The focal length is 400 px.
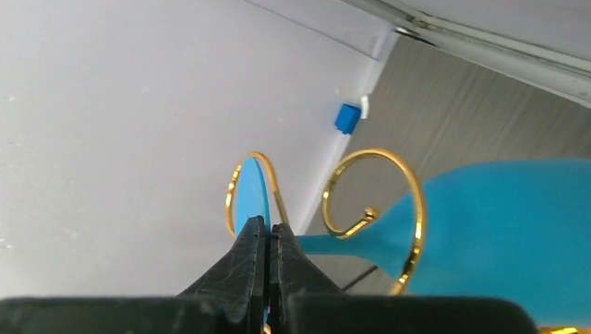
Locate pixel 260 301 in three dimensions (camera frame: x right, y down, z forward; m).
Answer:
(-0.007, 0.026, 0.076)

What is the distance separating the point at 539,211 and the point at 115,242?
0.57 metres

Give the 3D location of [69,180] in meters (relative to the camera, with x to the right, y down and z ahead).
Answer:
(-0.297, 0.018, 0.508)

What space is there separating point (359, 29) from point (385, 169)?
0.698ft

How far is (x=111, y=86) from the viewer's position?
478 millimetres

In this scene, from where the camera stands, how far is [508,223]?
0.15 m

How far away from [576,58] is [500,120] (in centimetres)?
9.5

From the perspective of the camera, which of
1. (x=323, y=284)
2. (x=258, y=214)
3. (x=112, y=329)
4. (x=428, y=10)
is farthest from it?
(x=428, y=10)

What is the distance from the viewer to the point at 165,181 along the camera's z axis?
578mm

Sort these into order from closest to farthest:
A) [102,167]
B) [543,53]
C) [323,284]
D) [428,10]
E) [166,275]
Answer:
1. [323,284]
2. [543,53]
3. [102,167]
4. [428,10]
5. [166,275]

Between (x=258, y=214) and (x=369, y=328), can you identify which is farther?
(x=258, y=214)

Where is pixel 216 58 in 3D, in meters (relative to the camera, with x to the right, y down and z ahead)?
(-0.104, -0.142, 0.525)

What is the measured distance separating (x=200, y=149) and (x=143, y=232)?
6.37 inches

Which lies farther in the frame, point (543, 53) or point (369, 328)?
point (543, 53)

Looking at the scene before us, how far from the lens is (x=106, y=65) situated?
46.4 centimetres

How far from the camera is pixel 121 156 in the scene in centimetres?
52.7

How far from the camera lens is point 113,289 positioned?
626 millimetres

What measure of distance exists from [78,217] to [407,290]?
1.698 feet

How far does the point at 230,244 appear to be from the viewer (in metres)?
0.70

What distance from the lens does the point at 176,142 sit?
21.90 inches

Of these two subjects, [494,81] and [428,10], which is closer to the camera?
[494,81]

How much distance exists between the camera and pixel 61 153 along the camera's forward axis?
1.598ft

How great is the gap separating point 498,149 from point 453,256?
35.7 cm
